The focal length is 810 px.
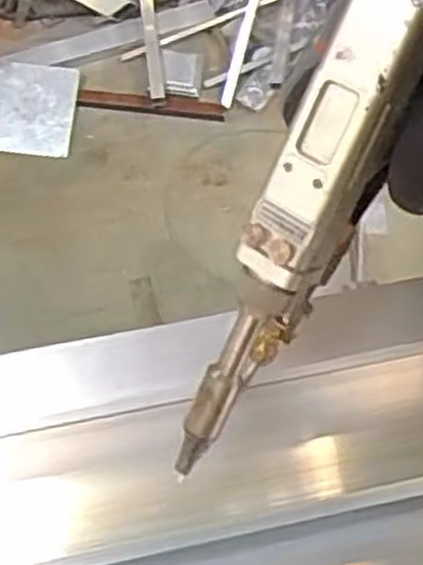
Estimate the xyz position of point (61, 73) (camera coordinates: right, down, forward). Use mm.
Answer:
(-292, -405, 1520)

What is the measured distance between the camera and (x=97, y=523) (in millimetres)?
480

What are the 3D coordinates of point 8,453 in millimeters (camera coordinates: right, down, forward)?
(-123, 100, 514)

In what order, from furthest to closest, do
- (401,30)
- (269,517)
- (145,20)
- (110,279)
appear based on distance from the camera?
(145,20)
(110,279)
(269,517)
(401,30)

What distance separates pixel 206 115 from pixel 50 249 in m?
0.386

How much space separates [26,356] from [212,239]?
36.76 inches

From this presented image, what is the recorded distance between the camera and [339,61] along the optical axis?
1.044ft

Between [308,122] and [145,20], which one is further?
[145,20]

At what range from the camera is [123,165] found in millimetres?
1489

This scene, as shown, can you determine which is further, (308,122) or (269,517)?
(269,517)

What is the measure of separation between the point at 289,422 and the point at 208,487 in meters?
0.064

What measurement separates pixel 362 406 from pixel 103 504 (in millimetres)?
166

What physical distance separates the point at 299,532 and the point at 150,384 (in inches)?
4.75

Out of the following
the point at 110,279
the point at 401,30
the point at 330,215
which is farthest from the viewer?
the point at 110,279

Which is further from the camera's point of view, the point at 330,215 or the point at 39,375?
the point at 39,375

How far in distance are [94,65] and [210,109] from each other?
9.92 inches

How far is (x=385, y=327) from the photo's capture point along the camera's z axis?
516 mm

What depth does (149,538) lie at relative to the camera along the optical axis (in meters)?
0.479

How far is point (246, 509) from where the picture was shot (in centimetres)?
48.4

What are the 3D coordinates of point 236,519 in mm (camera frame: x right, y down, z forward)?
(14, 128, 483)

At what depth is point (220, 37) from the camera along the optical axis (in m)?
1.538

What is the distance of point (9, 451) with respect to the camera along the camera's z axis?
20.25 inches

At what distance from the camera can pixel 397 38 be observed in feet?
1.009
